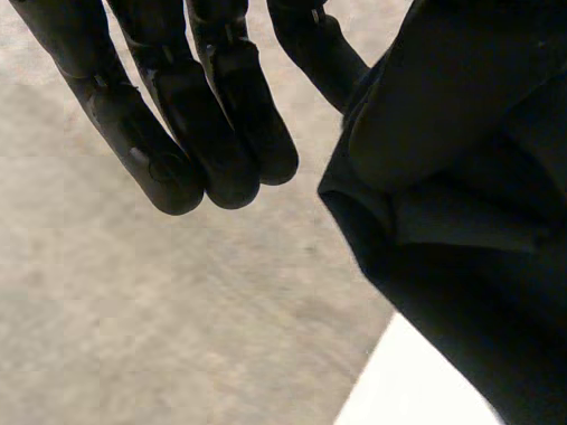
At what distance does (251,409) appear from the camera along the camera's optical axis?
1.792 ft

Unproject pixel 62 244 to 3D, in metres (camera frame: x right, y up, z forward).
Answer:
(-0.264, -0.038, 0.518)

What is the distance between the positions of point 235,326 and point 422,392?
0.771 feet

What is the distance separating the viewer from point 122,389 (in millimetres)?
507

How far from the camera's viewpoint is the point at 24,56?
0.538 m

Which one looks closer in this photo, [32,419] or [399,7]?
[32,419]

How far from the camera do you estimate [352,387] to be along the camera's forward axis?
1.937 ft

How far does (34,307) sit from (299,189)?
0.363 metres

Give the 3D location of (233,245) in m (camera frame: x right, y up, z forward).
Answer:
(-0.067, -0.044, 0.582)

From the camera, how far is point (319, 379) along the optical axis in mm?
581

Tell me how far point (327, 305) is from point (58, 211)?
1.195 feet

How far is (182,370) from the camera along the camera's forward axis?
20.92 inches

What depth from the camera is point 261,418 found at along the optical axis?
0.548 metres

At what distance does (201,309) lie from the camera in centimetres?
55.3

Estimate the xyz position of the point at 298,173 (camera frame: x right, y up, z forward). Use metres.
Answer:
(0.021, 0.055, 0.632)

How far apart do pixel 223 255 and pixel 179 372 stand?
153 millimetres

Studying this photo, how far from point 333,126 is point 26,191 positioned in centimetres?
42.2

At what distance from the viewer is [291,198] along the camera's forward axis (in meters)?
0.620

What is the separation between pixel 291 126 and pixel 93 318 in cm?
36.6
